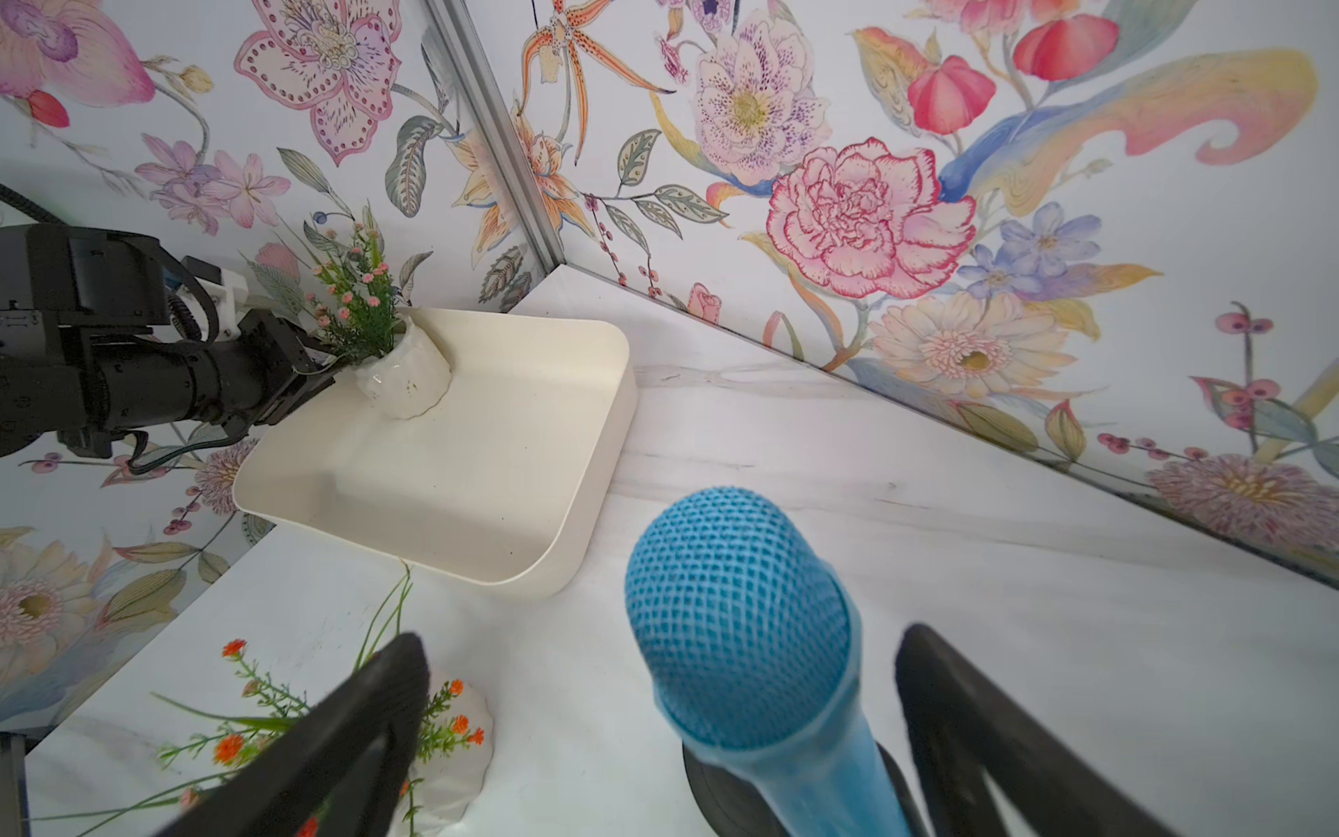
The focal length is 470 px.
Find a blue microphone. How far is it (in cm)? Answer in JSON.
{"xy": [740, 616], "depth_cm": 8.7}
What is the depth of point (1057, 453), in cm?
38.1
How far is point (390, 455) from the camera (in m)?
0.535
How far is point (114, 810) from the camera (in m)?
0.377
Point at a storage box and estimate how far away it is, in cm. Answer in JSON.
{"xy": [471, 471], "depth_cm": 49.8}
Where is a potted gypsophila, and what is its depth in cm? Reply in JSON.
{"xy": [405, 377], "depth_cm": 50.9}
